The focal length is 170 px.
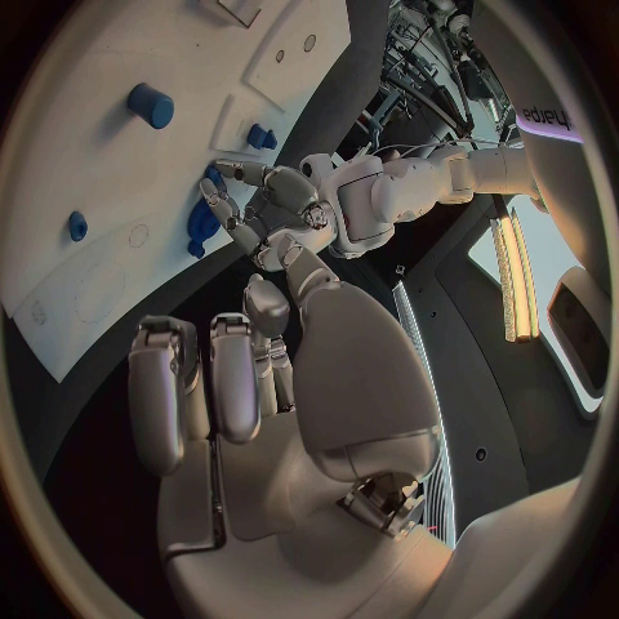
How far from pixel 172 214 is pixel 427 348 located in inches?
83.98

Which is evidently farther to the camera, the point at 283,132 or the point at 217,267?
the point at 217,267

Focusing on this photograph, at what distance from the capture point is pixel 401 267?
96.85 inches

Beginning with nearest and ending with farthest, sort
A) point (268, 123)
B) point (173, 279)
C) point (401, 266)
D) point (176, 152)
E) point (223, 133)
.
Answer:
point (176, 152) < point (223, 133) < point (268, 123) < point (173, 279) < point (401, 266)

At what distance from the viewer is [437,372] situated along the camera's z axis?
1.390 m

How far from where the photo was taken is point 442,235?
2.009 m

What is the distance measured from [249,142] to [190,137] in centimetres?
8.4

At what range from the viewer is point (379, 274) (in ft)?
8.263

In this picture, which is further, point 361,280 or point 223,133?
point 361,280

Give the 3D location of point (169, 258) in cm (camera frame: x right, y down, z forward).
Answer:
(-18.7, -5.5, 19.5)

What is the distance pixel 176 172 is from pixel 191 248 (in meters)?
0.107

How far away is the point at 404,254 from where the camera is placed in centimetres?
236.4

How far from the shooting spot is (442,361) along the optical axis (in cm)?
138.7

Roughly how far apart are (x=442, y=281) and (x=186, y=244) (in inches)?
96.14

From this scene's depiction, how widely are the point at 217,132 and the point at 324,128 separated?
13.71 inches

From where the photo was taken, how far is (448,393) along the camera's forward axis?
119.6 cm

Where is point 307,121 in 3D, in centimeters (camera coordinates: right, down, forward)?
(0.5, -30.5, 27.9)

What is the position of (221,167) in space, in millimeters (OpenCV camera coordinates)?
(-99, -134, 167)

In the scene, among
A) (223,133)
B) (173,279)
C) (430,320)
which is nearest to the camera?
(223,133)

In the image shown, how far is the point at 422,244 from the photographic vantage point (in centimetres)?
219.0

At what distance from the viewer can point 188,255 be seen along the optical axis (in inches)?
9.28

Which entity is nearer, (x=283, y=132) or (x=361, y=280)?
(x=283, y=132)

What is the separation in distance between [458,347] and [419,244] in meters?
1.424
